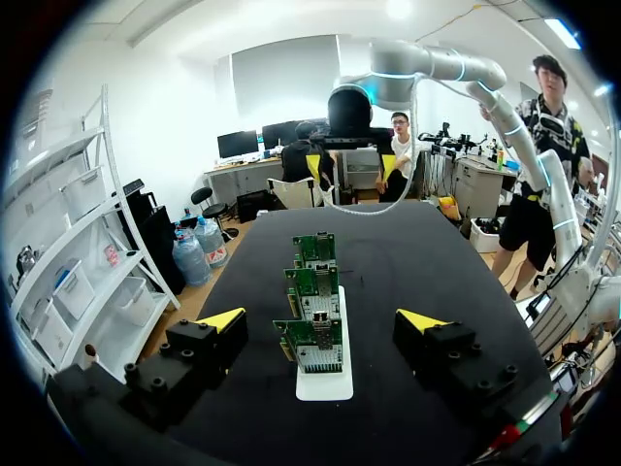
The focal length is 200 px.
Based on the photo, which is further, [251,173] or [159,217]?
[251,173]

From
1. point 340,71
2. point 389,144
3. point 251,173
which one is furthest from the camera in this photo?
point 251,173

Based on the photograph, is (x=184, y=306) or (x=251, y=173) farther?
(x=251, y=173)

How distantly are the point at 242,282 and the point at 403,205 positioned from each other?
61.6cm

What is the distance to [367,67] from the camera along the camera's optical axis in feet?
6.963

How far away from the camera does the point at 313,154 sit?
28.0 centimetres

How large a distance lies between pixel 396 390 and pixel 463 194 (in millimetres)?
2089

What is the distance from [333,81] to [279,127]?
1052 mm

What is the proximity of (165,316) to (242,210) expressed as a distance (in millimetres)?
1733

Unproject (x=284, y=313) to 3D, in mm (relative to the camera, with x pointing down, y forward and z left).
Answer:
(144, 365, 67)

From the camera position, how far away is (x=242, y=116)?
2.576m

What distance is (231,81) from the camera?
88.69 inches

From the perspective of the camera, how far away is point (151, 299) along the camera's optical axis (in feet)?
3.477

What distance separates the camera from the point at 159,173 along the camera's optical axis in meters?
1.551

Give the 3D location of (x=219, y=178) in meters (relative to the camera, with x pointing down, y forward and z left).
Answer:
(-0.909, 2.785, 1.540)

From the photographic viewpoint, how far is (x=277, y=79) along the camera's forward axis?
2.280m

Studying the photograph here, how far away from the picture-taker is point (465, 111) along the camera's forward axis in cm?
209.1
